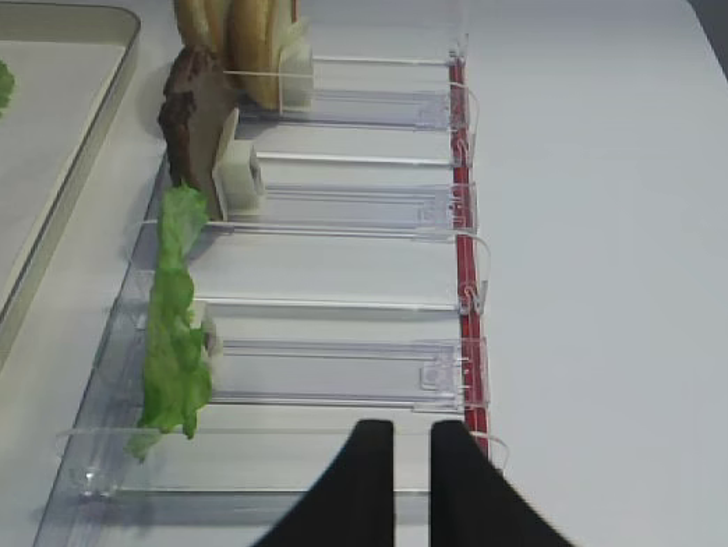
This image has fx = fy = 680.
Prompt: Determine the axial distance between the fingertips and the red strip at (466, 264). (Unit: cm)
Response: About 26cm

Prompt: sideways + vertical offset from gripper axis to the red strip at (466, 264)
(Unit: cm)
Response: Right 3cm / down 5cm

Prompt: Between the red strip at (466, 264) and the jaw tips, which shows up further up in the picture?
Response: The red strip at (466, 264)

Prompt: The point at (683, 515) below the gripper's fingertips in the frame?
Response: Yes

